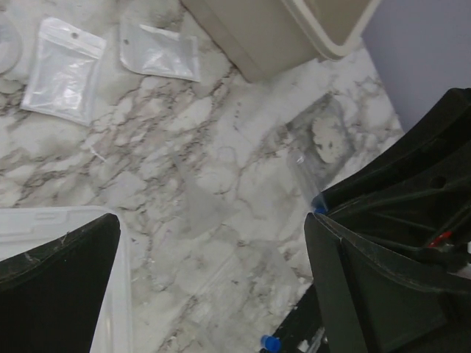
Question: What's the horizontal offset of the beige bin at (272, 33) from the tool tip in this view?
Answer: Right: 57 mm.

Question: Along the gripper's pointing direction, how far is the fingertip plane from the beige bin at (272, 33)?
Answer: 266 mm.

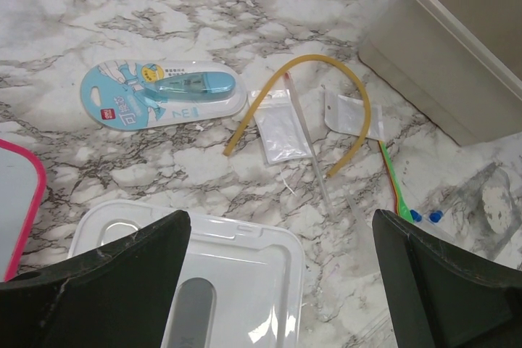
Question: What's the horizontal offset of the white lid at (244, 255) from the tool tip in this view?
Answer: Left: 46 mm.

Question: Along the gripper's pointing direction, how far is the fingertip plane from the white lid at (244, 255)?
Answer: 61 mm.

